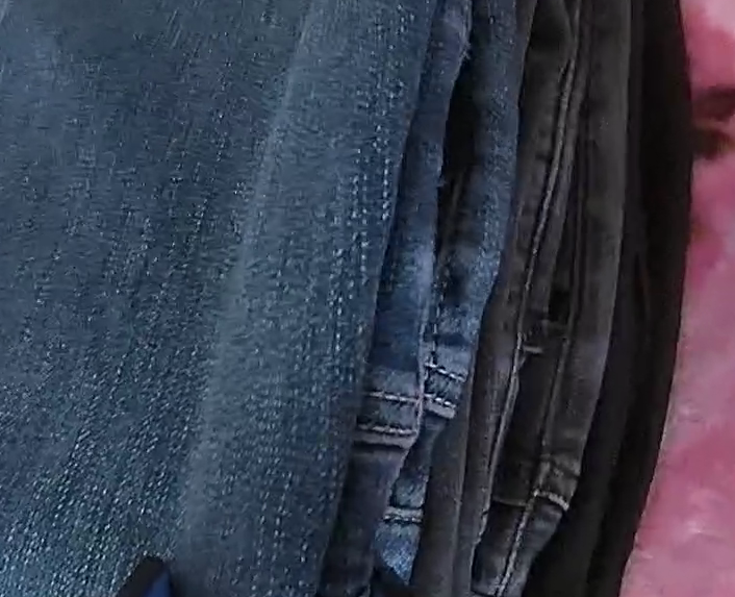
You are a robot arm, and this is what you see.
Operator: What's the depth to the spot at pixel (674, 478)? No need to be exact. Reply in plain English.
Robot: Somewhere near 22 centimetres.
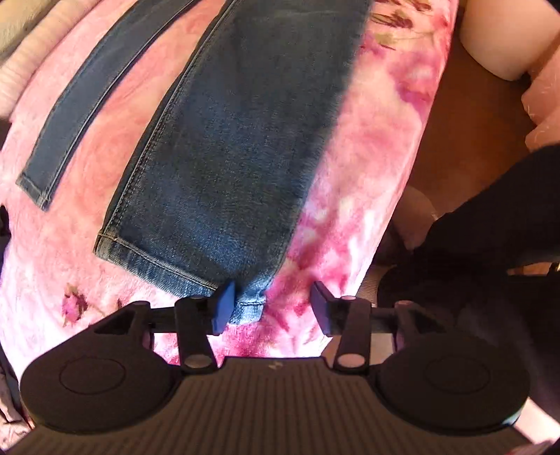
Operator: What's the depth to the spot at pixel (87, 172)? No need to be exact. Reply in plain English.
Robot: Somewhere near 21 centimetres.
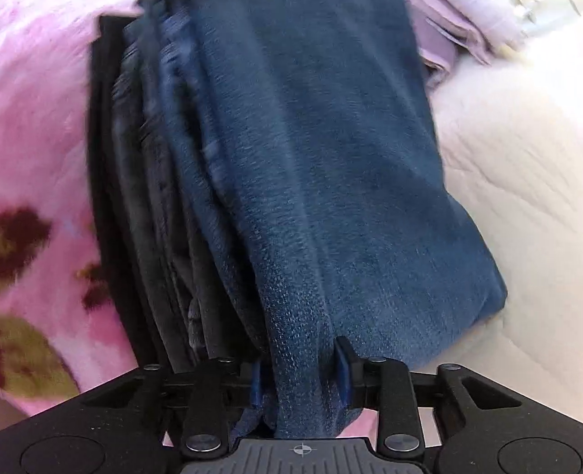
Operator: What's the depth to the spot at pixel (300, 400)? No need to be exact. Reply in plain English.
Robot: Somewhere near 11 centimetres.
